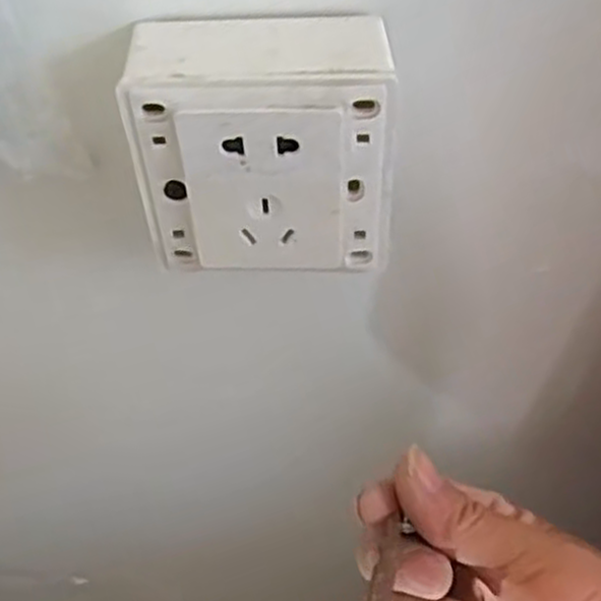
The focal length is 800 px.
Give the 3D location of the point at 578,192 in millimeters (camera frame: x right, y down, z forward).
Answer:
(119, -46, 340)

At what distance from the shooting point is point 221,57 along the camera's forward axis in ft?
0.81

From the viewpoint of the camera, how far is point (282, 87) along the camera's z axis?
0.791 ft

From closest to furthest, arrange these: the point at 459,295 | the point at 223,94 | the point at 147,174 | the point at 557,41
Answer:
1. the point at 223,94
2. the point at 147,174
3. the point at 557,41
4. the point at 459,295

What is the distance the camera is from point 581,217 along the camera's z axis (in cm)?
35.0

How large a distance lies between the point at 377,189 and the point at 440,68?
66 millimetres

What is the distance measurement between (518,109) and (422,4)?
0.06m

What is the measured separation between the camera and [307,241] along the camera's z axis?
0.28m

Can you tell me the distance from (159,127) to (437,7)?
0.12 m

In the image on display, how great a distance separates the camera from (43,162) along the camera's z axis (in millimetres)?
284

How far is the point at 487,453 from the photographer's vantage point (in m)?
0.49

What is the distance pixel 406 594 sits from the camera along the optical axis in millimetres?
254

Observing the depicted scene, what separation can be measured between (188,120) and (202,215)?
40mm

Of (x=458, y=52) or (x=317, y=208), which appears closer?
(x=317, y=208)

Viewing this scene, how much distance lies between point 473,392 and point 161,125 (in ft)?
0.85

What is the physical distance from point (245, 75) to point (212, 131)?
21 millimetres

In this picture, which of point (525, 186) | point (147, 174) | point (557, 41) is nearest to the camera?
point (147, 174)

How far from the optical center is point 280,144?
254mm

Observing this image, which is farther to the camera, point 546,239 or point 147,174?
point 546,239

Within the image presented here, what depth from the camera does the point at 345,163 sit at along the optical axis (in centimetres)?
26.0

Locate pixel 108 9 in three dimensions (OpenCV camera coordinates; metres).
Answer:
(-0.062, -0.094, 0.259)

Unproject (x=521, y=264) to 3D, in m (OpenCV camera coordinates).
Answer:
(0.103, -0.017, 0.371)

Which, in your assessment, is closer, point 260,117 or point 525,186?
point 260,117
